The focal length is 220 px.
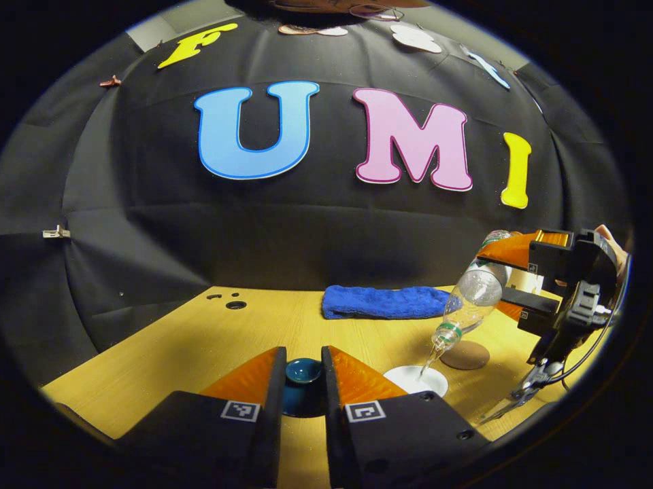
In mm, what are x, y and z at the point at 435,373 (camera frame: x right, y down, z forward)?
(161, 201, 225)

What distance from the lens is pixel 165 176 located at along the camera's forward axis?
1.421ft

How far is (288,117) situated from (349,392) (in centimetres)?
54.0

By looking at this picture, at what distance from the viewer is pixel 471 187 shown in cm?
48.6

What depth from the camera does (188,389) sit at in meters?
0.18

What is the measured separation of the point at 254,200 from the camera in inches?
18.92

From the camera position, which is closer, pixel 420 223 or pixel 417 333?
pixel 417 333

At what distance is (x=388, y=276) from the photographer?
580 millimetres

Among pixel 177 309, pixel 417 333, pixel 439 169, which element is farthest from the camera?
pixel 439 169

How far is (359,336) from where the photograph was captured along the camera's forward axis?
0.37 m

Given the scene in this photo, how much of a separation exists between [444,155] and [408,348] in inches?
19.93

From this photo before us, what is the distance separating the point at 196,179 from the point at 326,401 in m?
0.56

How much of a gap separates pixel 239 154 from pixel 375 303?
507mm

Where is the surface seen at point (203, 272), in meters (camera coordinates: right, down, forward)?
(-0.358, 0.094, 0.557)

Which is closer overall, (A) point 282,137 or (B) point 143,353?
(B) point 143,353

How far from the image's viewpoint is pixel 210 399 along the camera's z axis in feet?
0.19

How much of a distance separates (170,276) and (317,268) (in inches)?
18.02

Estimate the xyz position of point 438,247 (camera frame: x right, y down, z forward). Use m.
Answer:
(0.314, 0.008, 0.551)

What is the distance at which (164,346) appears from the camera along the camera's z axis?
259mm

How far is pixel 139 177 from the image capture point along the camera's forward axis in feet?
1.38

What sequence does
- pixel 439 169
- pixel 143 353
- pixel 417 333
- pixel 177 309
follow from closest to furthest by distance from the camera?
pixel 143 353
pixel 417 333
pixel 177 309
pixel 439 169

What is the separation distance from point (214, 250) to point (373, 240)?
41.7 cm

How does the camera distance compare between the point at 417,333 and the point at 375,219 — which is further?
the point at 375,219
